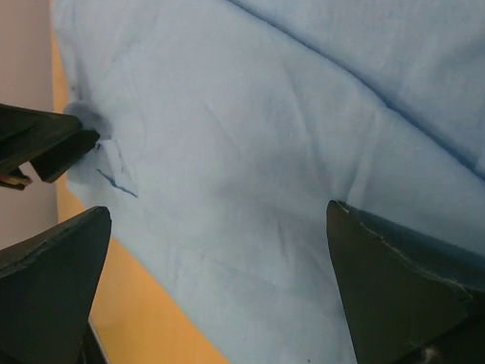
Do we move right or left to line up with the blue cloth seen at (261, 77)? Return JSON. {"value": "right"}
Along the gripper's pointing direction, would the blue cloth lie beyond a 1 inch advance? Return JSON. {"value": true}
